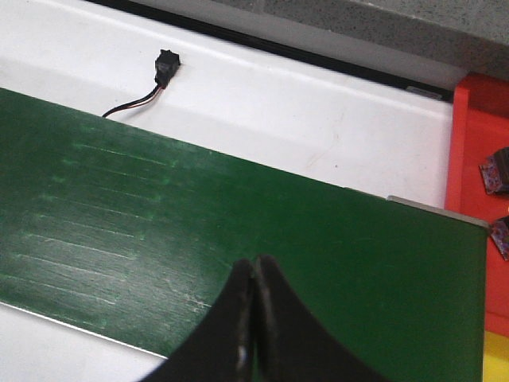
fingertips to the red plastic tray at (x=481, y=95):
Right 23.1 cm / up 1.4 cm / forward 30.1 cm
